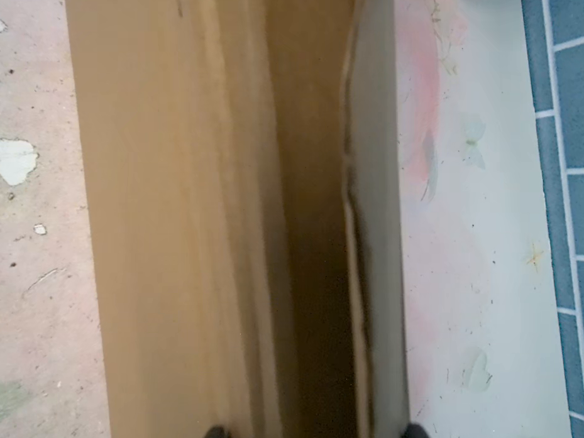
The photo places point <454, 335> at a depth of 36.7 centimeters.
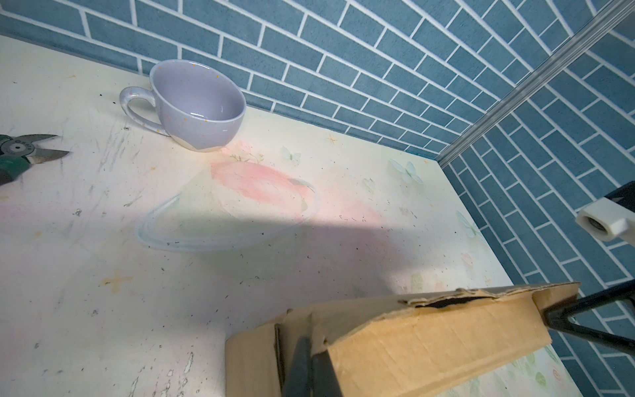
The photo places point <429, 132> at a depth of 70.9 centimeters.
